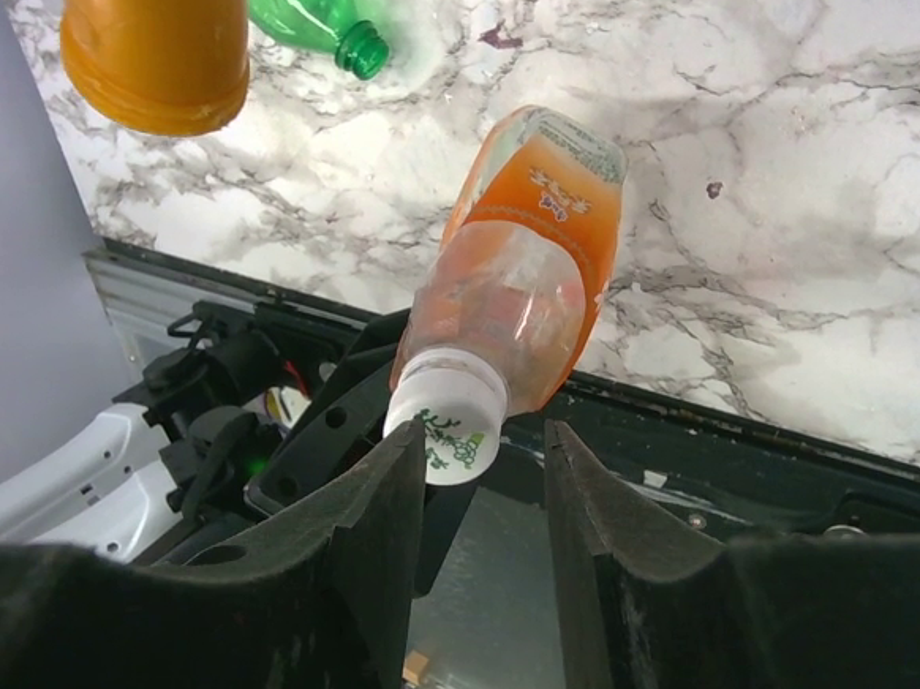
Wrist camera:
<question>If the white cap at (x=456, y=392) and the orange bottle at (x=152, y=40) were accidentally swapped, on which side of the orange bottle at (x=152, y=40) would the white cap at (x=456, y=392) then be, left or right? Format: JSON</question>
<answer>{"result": "left"}</answer>
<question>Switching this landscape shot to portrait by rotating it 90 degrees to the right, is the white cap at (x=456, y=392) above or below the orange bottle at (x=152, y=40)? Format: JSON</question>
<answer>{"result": "below"}</answer>
